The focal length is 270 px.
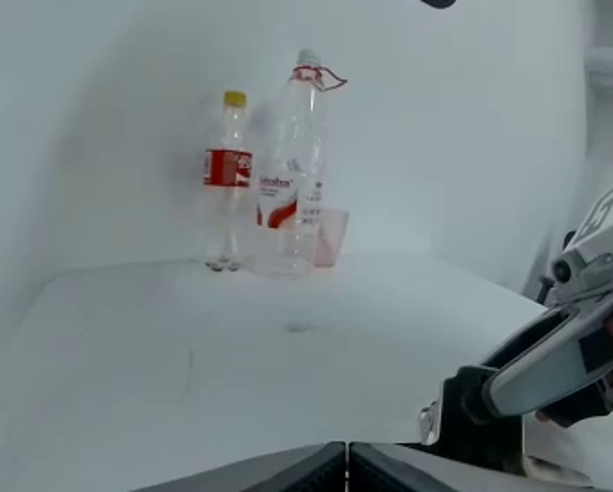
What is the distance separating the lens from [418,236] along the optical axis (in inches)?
25.52

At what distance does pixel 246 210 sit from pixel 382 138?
0.988ft

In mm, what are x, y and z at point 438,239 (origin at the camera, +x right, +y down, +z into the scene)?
(353, -28, 693)

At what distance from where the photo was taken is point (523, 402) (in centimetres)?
9.9

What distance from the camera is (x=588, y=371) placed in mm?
84

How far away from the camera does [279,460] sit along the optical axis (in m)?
0.074

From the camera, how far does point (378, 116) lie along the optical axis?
49.2 centimetres

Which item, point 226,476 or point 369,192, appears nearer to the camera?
point 226,476

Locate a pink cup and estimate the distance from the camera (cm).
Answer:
[328,232], 46.4 cm

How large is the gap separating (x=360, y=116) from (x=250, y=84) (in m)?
0.198

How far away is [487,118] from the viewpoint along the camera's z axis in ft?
2.124

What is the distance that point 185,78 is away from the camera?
335mm

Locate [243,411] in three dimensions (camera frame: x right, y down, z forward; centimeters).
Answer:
(-4.3, 10.2, 15.2)

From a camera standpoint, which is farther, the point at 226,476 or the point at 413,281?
the point at 413,281

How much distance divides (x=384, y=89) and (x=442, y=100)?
175mm

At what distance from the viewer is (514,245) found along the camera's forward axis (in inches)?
37.50

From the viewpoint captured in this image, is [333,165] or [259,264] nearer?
[259,264]

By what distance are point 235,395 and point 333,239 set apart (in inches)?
13.31
